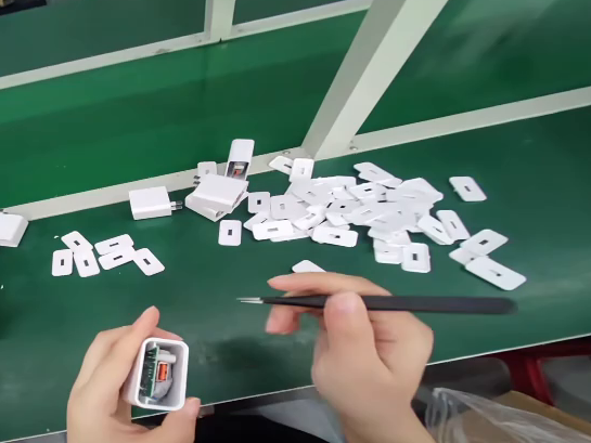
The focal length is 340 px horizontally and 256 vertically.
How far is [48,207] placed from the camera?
413 mm

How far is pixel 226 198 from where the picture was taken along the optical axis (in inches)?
16.64

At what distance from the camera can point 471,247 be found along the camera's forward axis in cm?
51.4

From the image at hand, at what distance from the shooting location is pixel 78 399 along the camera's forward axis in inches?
6.13

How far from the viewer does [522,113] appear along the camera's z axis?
680 mm

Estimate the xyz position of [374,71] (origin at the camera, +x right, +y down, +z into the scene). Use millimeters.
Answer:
(62, -191, 451)

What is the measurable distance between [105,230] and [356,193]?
0.325m

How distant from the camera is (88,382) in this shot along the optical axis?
0.528 feet

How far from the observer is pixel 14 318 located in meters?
0.301

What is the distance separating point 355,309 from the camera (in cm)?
20.5

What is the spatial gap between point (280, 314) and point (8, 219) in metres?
0.384

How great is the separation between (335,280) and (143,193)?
0.314 metres

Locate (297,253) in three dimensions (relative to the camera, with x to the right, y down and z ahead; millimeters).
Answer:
(3, 49, 457)

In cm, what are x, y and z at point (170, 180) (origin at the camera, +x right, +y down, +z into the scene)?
(-16.1, -8.2, 48.1)

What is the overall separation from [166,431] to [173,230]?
0.323 metres

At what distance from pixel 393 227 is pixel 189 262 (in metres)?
0.238

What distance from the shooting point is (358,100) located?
0.486 metres
